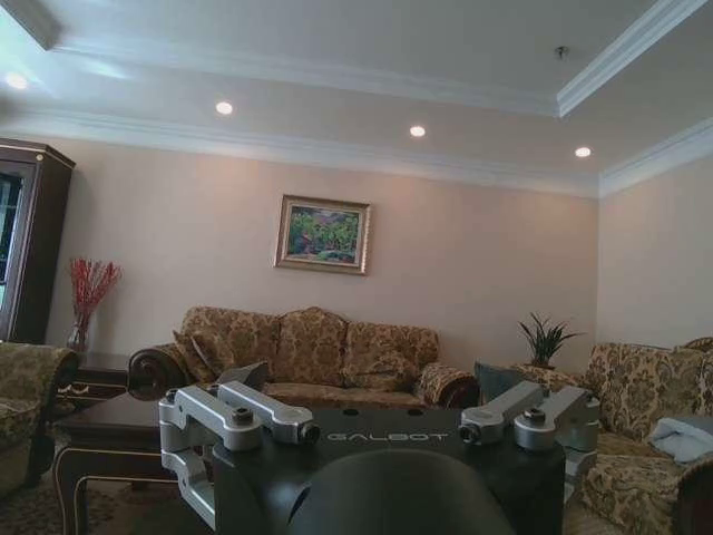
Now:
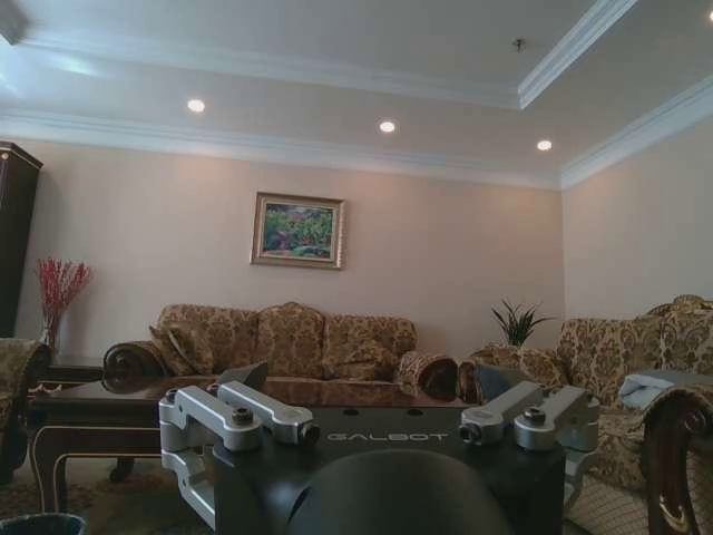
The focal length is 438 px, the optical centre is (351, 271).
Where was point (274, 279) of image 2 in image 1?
[298, 283]
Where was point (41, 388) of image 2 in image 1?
[70, 388]
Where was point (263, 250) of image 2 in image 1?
[287, 253]
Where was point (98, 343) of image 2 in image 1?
[125, 344]
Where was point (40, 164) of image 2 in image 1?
[73, 164]
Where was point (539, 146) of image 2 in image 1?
[577, 153]
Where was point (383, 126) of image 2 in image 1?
[413, 131]
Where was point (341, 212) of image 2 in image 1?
[367, 216]
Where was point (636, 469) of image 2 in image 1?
[667, 531]
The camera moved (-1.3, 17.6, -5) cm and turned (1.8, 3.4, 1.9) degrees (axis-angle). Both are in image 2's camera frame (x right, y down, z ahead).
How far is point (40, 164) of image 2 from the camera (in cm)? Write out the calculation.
In image 1: (73, 164)
Lens distortion: small
Without the rotation = (73, 164) rotated by (-1.8, -3.4, -1.9) degrees = (34, 184)
Parallax in y = 184 - 164 = 20 px
Pixels from centre = 184 - 271 = -87 px
Depth = (focal length × move down - pixels from centre × move ahead) / parallax = (438 × 17.6 - (-87) × (-5)) / 20 = (7708.8 - 435) / 20 = 7273.8 / 20 = 363.7 cm
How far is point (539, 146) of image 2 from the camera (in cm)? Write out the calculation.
In image 1: (577, 153)
Lens distortion: small
Without the rotation = (577, 153) rotated by (-1.8, -3.4, -1.9) degrees = (540, 164)
Parallax in y = 164 - 146 = 18 px
Pixels from centre = 164 - 271 = -107 px
Depth = (focal length × move down - pixels from centre × move ahead) / parallax = (438 × 17.6 - (-107) × (-5)) / 18 = (7708.8 - 535) / 18 = 7173.8 / 18 = 398.5 cm
